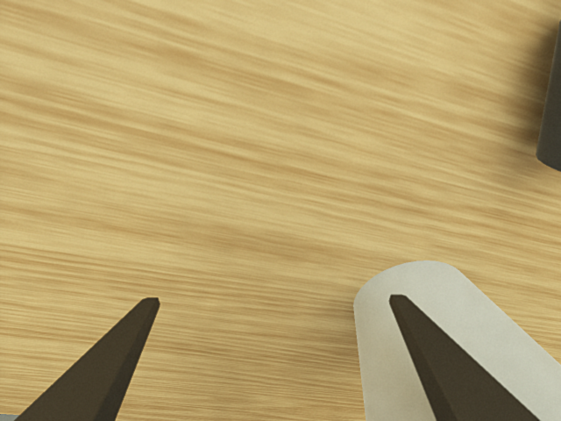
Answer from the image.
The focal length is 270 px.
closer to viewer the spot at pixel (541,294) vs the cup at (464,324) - The cup at (464,324)
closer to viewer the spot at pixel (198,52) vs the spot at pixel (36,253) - The spot at pixel (198,52)
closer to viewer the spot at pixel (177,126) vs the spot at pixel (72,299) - The spot at pixel (177,126)
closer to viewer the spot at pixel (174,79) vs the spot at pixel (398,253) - The spot at pixel (174,79)
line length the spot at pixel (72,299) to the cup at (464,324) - 0.188 meters
